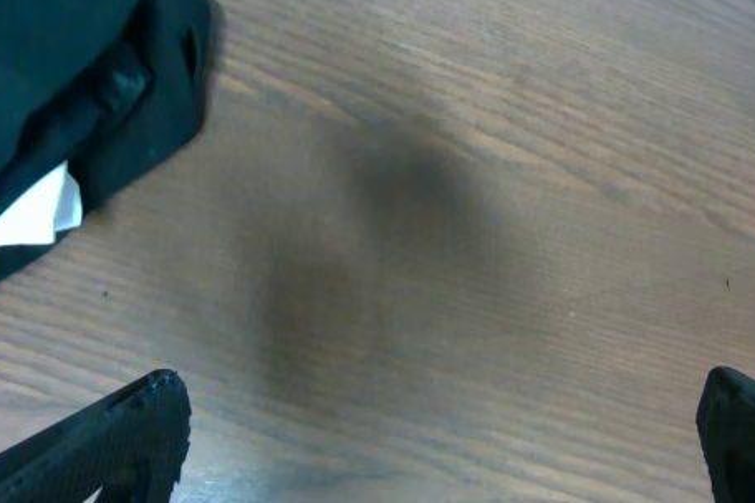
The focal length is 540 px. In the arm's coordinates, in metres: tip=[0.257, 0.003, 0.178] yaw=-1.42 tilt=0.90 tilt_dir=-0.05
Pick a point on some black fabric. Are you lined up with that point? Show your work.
Black fabric: pixel (57, 17)
Spot straight below the gripper: (335, 425)
Error right in the picture ≈ -0.132 m
Error up in the picture ≈ 0.147 m
Picture right, in the arm's axes = (cos(yaw), sin(yaw)) = (cos(-1.42), sin(-1.42)) = (0.150, -0.989)
Picture up, in the arm's axes = (-sin(yaw), cos(yaw)) = (0.989, 0.150)
Move = error right × picture right + error up × picture up = -0.132 × (0.150, -0.989) + 0.147 × (0.989, 0.150) = (0.126, 0.153) m
New position = tip + move = (0.257, 0.003) + (0.126, 0.153) = (0.383, 0.156) m
Distance to move = √(0.126² + 0.153²) = 0.198 m
Lined up (within 0.02 m)? 0.198 ≥ 0.02, so no
